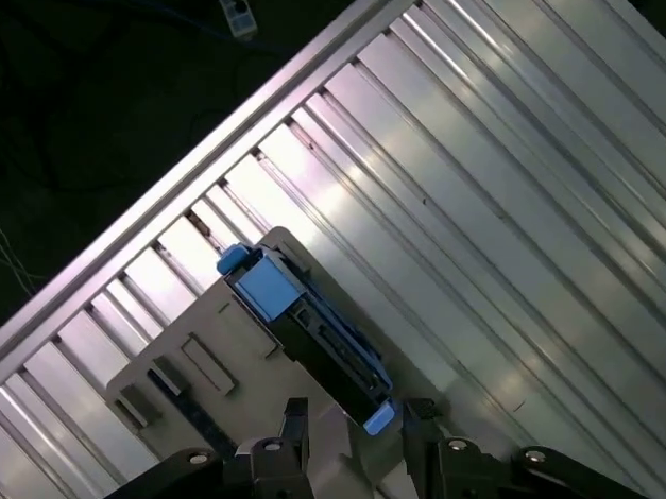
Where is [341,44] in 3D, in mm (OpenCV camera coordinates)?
(8, -186, 381)

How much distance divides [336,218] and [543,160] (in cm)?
19.1

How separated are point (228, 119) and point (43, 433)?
31.8 cm

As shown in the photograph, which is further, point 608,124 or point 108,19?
point 108,19

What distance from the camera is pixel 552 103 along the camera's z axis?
375 millimetres

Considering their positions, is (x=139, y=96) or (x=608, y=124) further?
(x=139, y=96)

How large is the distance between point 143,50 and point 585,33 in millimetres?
1182

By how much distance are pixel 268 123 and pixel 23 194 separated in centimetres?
115.9

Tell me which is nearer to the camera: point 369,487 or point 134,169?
point 369,487

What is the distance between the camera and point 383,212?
37.1cm

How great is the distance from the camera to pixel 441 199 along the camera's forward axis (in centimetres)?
37.1

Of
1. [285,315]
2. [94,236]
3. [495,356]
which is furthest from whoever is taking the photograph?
[94,236]

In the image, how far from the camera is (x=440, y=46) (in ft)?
1.24

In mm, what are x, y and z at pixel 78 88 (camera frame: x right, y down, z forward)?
(-726, -458, 1189)

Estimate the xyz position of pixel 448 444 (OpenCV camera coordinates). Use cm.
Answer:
(3.1, 5.2, 11.2)

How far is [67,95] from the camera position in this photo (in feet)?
3.90

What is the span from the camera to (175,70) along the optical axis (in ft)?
3.92

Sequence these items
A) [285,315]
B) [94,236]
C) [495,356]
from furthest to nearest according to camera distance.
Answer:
[94,236] → [495,356] → [285,315]

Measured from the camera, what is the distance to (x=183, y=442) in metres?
0.35

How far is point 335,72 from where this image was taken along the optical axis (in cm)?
37.6

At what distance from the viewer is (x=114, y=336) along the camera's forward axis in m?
0.36

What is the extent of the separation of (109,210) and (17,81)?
45.6 centimetres

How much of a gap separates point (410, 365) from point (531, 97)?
261 millimetres
